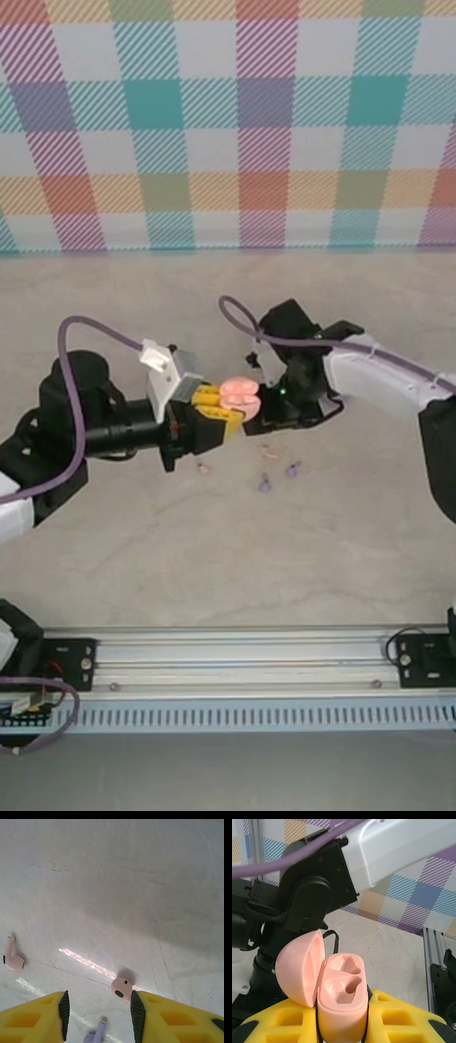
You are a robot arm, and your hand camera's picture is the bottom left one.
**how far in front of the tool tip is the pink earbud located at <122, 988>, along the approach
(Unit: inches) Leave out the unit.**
1.2

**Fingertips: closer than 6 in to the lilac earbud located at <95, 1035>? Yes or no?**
Yes.

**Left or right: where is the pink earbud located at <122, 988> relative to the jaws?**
right

